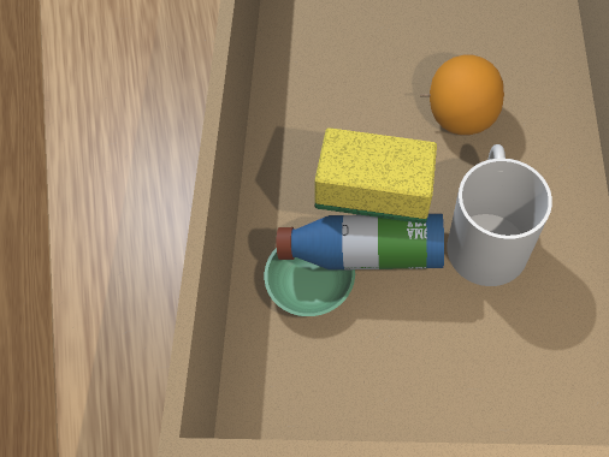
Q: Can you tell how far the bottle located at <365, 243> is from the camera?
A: Its depth is about 0.630 m.
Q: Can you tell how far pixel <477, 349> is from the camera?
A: Its depth is about 0.648 m.
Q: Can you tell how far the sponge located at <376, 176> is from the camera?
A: Its depth is about 0.609 m.
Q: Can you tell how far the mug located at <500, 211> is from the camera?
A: Its depth is about 0.695 m.
